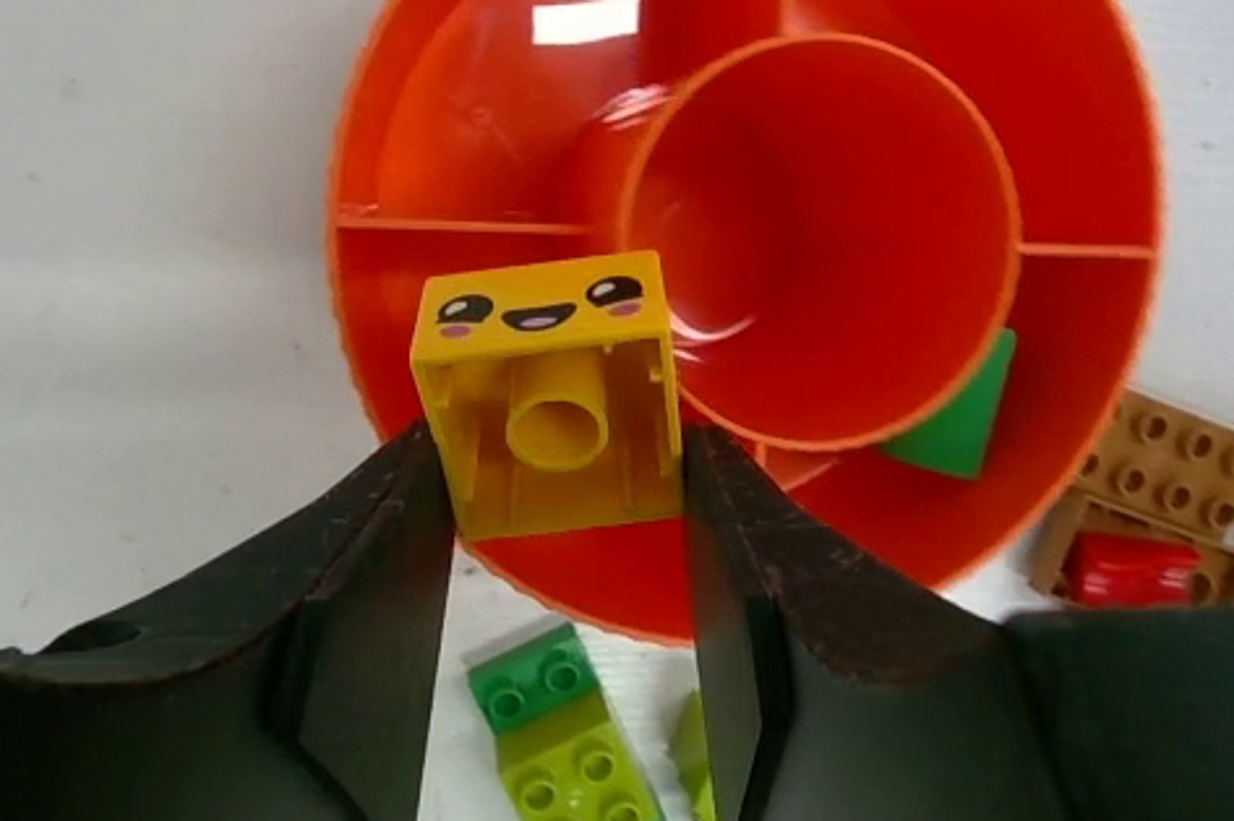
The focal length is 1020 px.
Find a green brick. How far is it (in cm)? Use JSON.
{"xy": [549, 671], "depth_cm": 26.7}
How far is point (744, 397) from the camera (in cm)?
18.3
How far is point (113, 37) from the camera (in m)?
0.241
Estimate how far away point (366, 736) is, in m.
0.091
